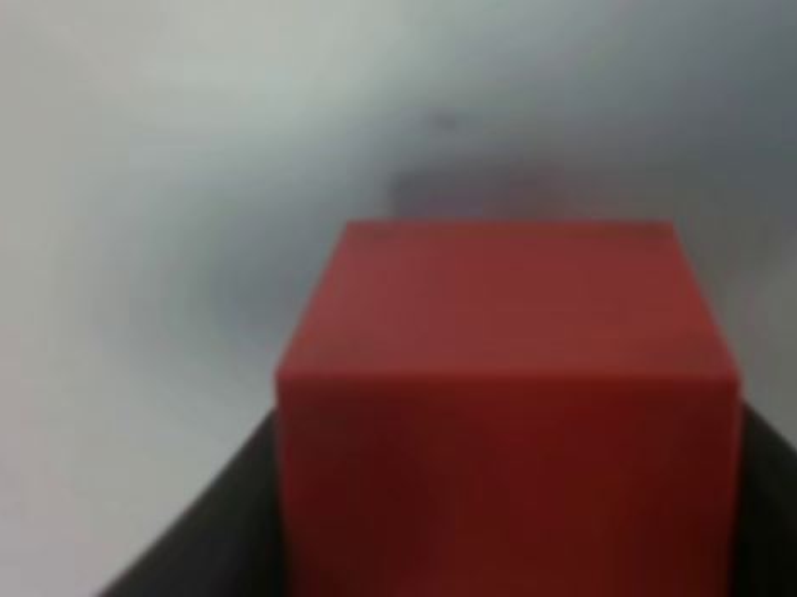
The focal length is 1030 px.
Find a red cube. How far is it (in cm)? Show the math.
Position in the image: (507, 410)
Opposite edges: (277, 409), (740, 409)
Apparent size = 740 - 277 = 463 px
Real size ≈ 4.5 cm
Distance = focal length · real size / apparent size = 1030 · 4.5 / 463 = 10.0 cm
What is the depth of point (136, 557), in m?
0.086
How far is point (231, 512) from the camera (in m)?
0.104
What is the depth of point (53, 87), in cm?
12.9
